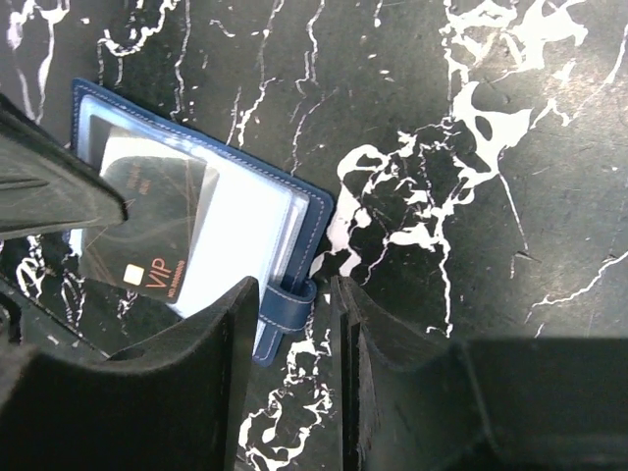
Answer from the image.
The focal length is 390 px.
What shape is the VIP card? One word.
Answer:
Rectangular
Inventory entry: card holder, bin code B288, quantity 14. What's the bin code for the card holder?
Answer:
The bin code for the card holder is B288.
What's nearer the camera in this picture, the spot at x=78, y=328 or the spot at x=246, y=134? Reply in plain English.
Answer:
Looks like the spot at x=246, y=134.
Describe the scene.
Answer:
A dark surface with white marble-like veins fills the background. On it lies an open item with blue edges, a pale inside and a blue loop, with a dark card marked VIP on top. Black gripper parts show at the left and bottom of the view.
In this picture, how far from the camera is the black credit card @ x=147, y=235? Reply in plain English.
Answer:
Around 199 millimeters.
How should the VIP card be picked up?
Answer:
Grip it gently by its edges so that it doesn't bend or get scratched.
